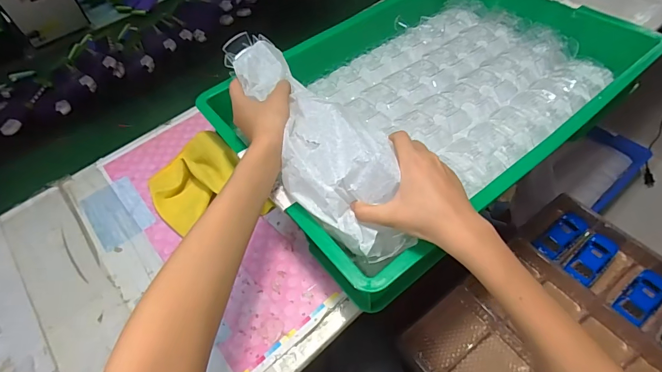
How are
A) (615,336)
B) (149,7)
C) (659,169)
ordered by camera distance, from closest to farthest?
(615,336) → (149,7) → (659,169)

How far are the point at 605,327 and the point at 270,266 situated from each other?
582mm

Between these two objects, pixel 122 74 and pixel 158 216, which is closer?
pixel 158 216

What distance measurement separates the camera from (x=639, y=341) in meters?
0.596

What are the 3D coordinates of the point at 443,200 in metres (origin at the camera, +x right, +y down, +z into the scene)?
(0.097, 0.013, 0.323)

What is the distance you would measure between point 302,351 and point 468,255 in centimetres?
19.8

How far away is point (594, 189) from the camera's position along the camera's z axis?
3.795ft

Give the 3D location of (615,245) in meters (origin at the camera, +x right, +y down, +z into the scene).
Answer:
(0.533, 0.111, 0.701)

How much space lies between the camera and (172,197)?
19.91 inches

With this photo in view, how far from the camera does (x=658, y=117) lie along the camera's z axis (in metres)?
1.241

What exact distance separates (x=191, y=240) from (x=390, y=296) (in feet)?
0.711

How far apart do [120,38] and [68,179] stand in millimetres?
386

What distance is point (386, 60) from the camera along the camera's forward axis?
0.611 m

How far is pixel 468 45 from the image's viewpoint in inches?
24.05

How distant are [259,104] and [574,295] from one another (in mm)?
627

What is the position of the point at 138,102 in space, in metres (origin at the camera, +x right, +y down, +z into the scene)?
(-0.353, -0.152, 0.687)

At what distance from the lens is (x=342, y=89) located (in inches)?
22.93

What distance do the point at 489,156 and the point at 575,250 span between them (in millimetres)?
371

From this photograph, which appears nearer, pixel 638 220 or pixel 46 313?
pixel 46 313

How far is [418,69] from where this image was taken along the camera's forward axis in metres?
0.584

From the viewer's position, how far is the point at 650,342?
23.03 inches

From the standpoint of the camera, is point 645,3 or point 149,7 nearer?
point 645,3

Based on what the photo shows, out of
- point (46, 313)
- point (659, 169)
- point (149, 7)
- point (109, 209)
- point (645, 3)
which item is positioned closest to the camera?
point (46, 313)
